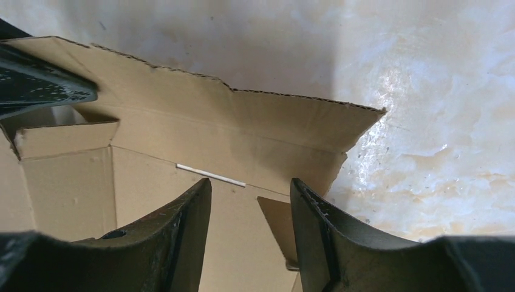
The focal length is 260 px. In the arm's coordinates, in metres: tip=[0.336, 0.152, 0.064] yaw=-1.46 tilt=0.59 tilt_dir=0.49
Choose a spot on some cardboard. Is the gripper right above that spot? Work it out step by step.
Cardboard: pixel (90, 173)
Going straight down, the gripper lands at: (264, 160)
Offset right in the image ≈ -0.133 m
Offset up in the image ≈ -0.016 m
Image right, in the arm's axes = (cos(yaw), sin(yaw)) = (cos(-1.46), sin(-1.46)) = (0.111, -0.994)
Image up, in the arm's axes = (-sin(yaw), cos(yaw)) = (0.994, 0.111)
Move = offset right * image right + offset up * image up = -0.133 * (0.111, -0.994) + (-0.016) * (0.994, 0.111) = (-0.031, 0.130) m
New position = tip + move = (0.336, 0.152) + (-0.031, 0.130) = (0.305, 0.282) m
Length of the move = sqrt((-0.031)^2 + 0.130^2) = 0.134 m
Lined up (within 0.02 m)? 0.134 >= 0.02, so no
